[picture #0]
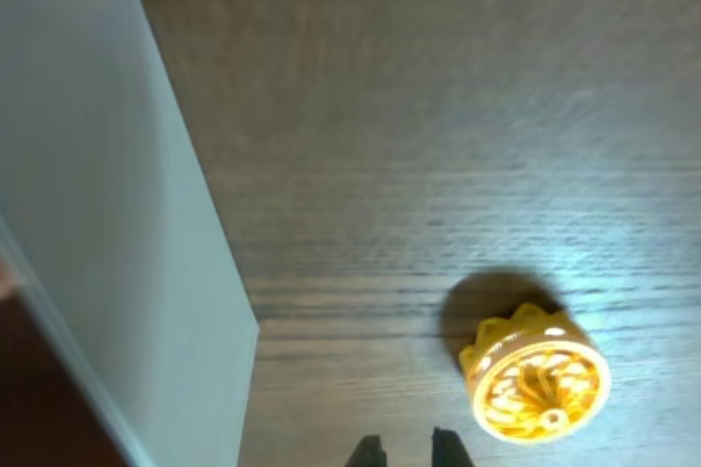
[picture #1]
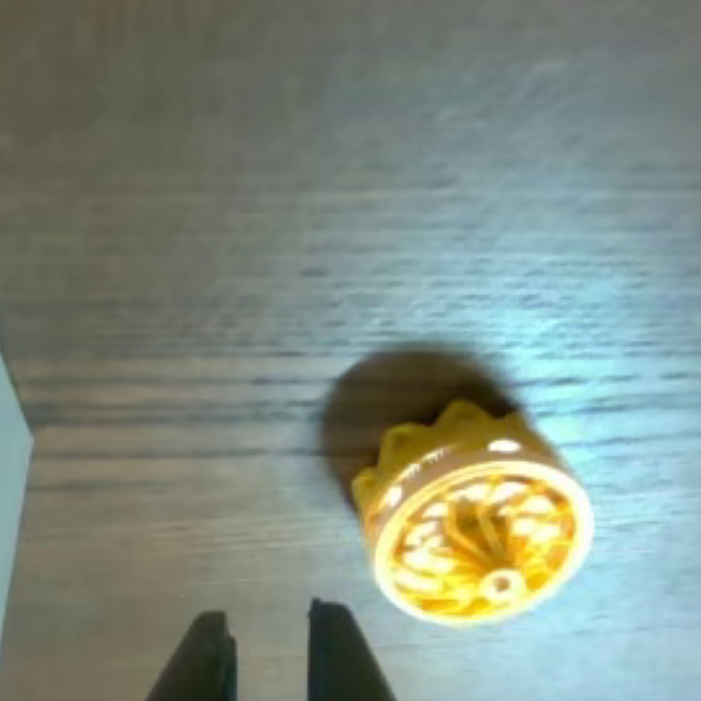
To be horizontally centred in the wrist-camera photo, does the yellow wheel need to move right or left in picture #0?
left

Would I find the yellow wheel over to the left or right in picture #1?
right

